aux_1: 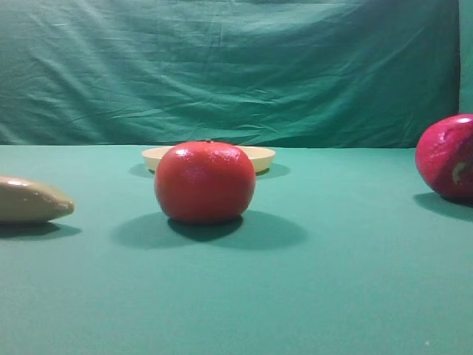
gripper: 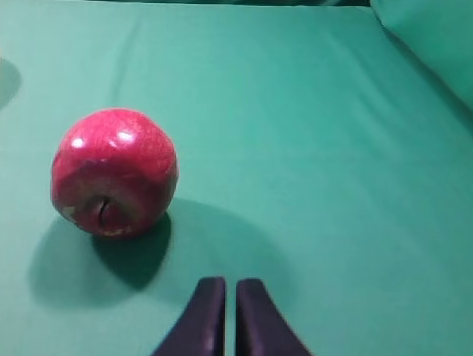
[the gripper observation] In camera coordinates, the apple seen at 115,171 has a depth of 10.8 inches.
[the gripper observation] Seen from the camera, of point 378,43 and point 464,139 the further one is point 378,43.
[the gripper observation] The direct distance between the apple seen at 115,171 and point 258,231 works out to 4.1 inches.
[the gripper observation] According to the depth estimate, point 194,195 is 14.0 inches from the camera.
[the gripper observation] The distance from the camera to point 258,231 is 12.9 inches.
